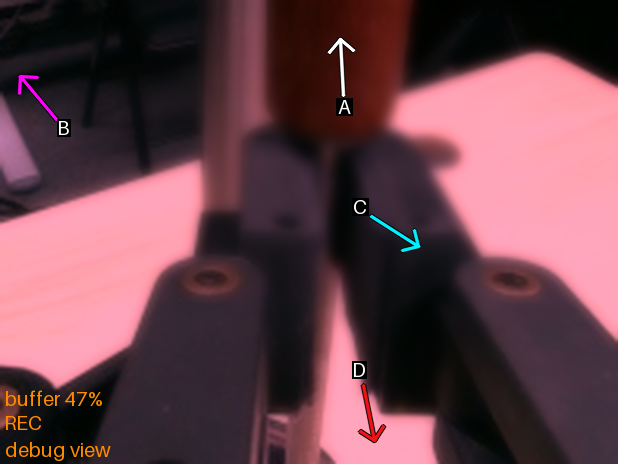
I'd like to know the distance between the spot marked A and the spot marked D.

Roughly 32.8cm.

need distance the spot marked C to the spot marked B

Roughly 201.8cm.

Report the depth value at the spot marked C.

Roughly 8.2cm.

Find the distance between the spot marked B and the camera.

Roughly 186.6cm.

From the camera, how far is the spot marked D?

Roughly 38.5cm.

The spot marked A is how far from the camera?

Roughly 9.1cm.

